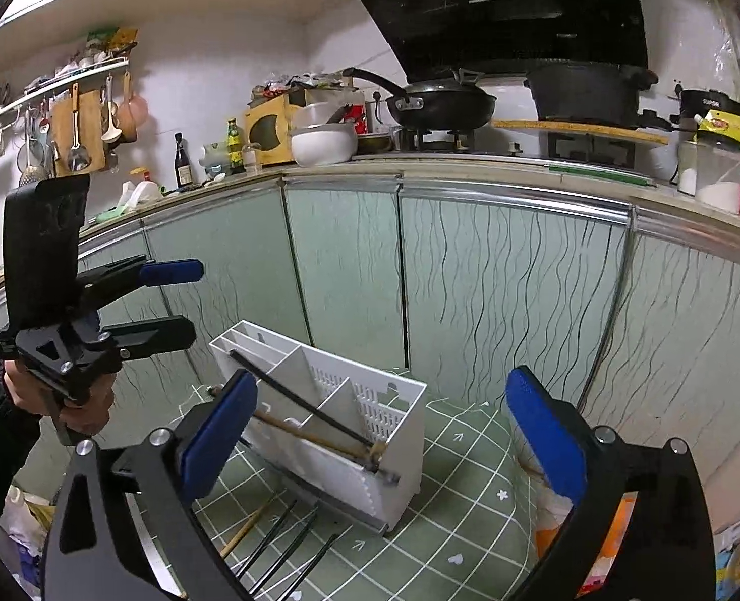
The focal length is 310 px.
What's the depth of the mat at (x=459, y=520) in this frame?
28.2 cm

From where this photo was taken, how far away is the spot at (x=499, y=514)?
27.7 cm

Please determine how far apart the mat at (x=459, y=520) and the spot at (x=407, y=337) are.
51.7 cm

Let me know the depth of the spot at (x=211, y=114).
107.8 cm

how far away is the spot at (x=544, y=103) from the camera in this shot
52.5 cm

